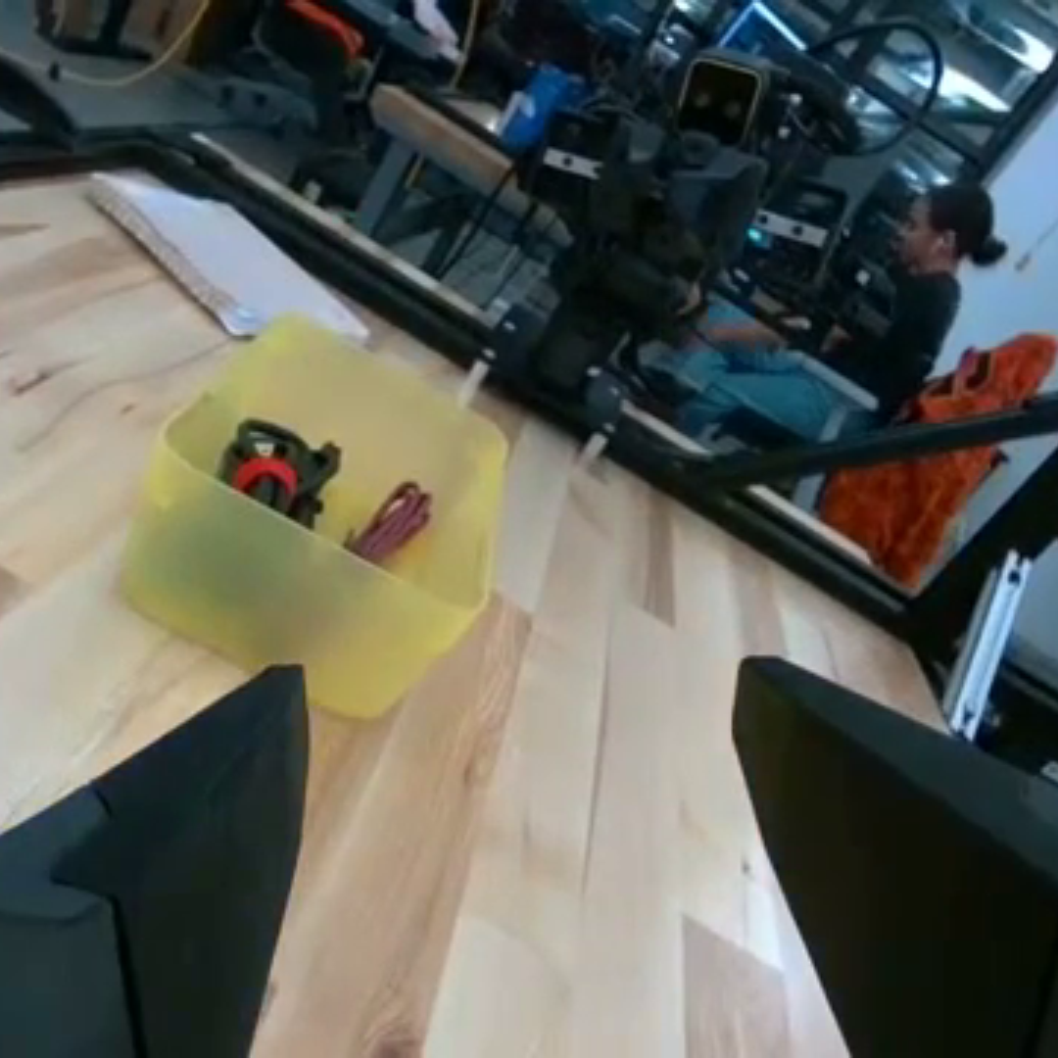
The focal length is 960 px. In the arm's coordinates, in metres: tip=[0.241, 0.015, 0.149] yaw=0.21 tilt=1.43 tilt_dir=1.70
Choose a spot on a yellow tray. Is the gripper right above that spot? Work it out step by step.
Yellow tray: pixel (245, 583)
Going straight down, the gripper lands: below the image
Gap right in the image: about -0.014 m
Gap up in the image: about 0.191 m
Image right, in the arm's axes = (cos(yaw), sin(yaw)) = (cos(0.21), sin(0.21)) = (0.978, 0.208)
Image up, in the arm's axes = (-sin(yaw), cos(yaw)) = (-0.208, 0.978)
Move = gap right * image right + gap up * image up = -0.014 * (0.978, 0.208) + 0.191 * (-0.208, 0.978) = (-0.053, 0.184) m
New position = tip + move = (0.241, 0.015) + (-0.053, 0.184) = (0.188, 0.199) m
Length of the move = sqrt((-0.053)^2 + 0.184^2) = 0.191 m
Lined up (within 0.02 m)? 0.191 >= 0.02, so no
